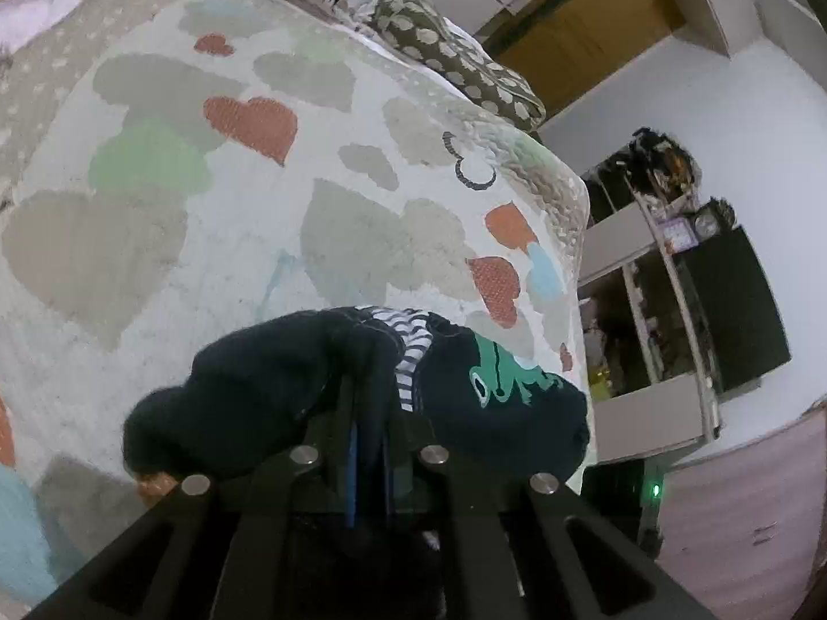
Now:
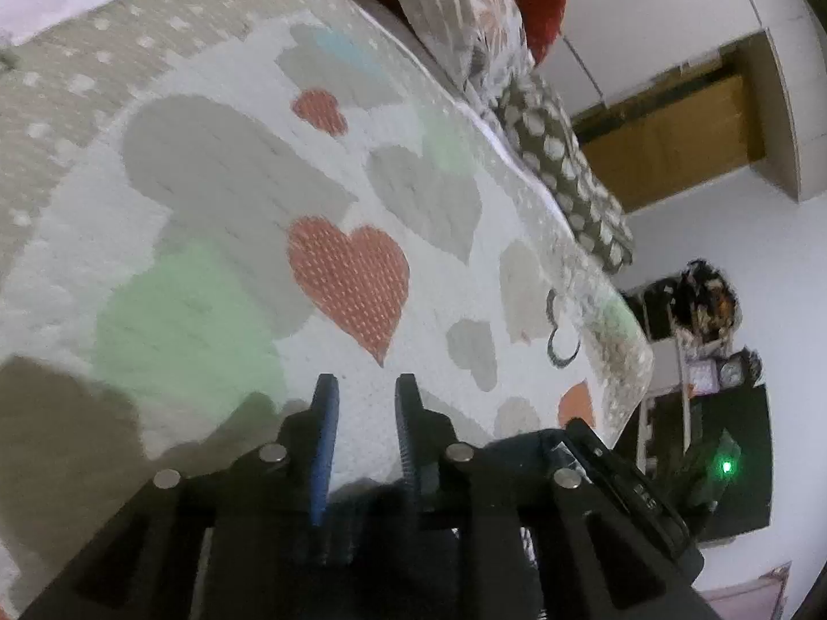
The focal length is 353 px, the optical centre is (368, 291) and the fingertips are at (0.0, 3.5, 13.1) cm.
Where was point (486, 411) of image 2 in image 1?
[392, 202]
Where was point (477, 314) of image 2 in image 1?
[366, 141]
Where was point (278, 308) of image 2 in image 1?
[201, 140]
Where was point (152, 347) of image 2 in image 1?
[125, 167]
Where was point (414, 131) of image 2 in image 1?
[287, 42]
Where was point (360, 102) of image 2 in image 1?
[242, 35]
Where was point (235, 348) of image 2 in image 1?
[177, 159]
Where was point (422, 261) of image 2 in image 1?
[307, 113]
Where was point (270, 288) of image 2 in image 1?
[195, 132]
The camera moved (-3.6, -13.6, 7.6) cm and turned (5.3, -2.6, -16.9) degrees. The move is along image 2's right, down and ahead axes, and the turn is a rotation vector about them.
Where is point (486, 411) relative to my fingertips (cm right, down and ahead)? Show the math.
Same point in image 1: (392, 202)
Lens distortion: too large to triangulate
Depth by eye ≈ 25.7 cm
Right of the camera ≈ 9.4 cm
Down from the camera ≈ 9.5 cm
Offset = (right, down, depth) − fingertips = (9.4, 9.5, 25.7) − (0.0, 3.5, 13.1) = (9.4, 6.0, 12.6) cm
Between the fingers? no
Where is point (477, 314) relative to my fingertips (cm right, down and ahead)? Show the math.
Same point in image 1: (366, 141)
Lens distortion: too large to triangulate
Depth by eye ≈ 28.5 cm
Right of the camera ≈ 9.1 cm
Down from the camera ≈ 1.9 cm
Offset = (right, down, depth) − fingertips = (9.1, 1.9, 28.5) − (0.0, 3.5, 13.1) = (9.1, -1.6, 15.4) cm
Between the fingers? no
